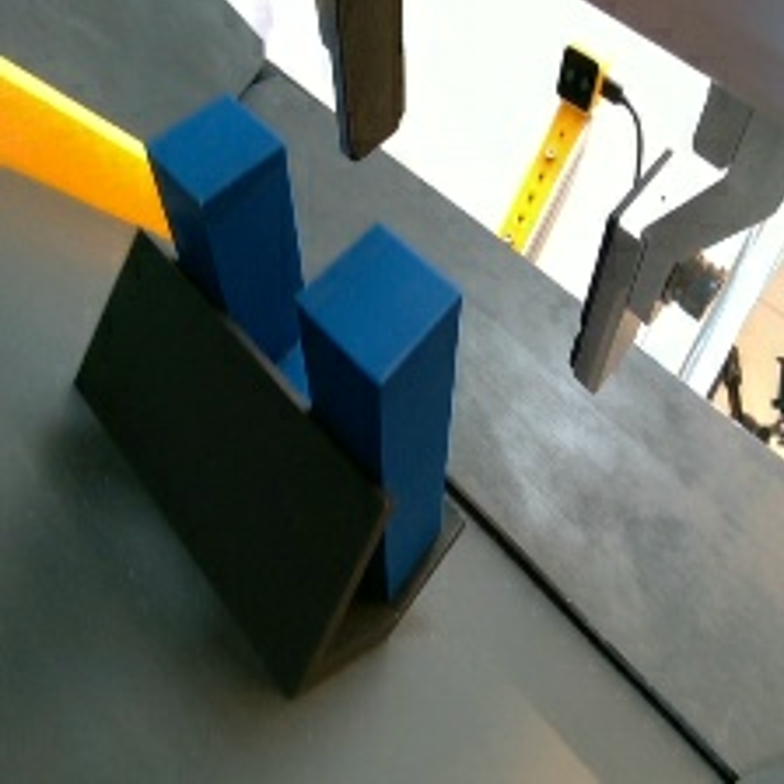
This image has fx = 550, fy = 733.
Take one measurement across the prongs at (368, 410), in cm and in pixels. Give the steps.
Physical span ≈ 4.0 cm
Opposite edges: (314, 406), (450, 418)
Apparent span = √((450 − 314)² + (418 − 406)²) = 137 px
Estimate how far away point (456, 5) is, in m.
0.682
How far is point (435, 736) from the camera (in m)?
0.175
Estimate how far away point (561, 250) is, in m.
0.591
